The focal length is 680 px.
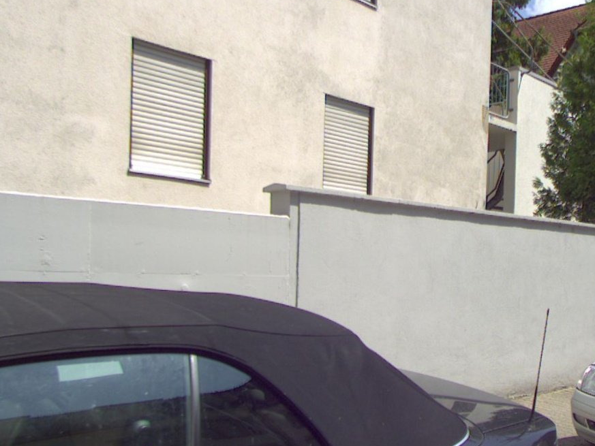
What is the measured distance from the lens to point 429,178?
34.1ft

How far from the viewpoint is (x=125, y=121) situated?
7.20 meters

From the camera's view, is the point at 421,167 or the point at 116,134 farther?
the point at 421,167

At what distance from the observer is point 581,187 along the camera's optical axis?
989cm

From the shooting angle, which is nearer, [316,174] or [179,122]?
[179,122]

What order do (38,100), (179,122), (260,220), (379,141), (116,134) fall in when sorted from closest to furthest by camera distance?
(260,220) → (38,100) → (116,134) → (179,122) → (379,141)

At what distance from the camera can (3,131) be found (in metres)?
6.44

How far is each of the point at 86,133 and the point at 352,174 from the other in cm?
374

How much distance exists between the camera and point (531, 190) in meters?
12.5

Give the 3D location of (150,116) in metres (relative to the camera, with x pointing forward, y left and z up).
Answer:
(7.43, 1.51, 1.06)

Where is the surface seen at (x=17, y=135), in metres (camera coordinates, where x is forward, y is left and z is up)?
(6.52, 2.50, 0.74)

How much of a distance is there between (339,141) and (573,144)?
3.88 meters

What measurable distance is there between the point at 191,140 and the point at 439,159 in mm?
4436

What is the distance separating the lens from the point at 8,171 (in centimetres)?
645

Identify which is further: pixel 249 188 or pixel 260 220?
pixel 249 188

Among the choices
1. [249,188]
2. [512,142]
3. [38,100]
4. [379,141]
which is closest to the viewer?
[38,100]

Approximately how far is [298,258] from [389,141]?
4.67 m

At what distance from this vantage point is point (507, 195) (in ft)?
40.2

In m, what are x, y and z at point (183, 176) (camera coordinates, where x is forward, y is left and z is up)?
(7.57, 1.20, 0.47)

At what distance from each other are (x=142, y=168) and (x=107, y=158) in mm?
359

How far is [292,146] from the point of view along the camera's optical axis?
861 centimetres

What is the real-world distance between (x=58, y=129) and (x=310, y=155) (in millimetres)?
3166

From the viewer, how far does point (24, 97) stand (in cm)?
657
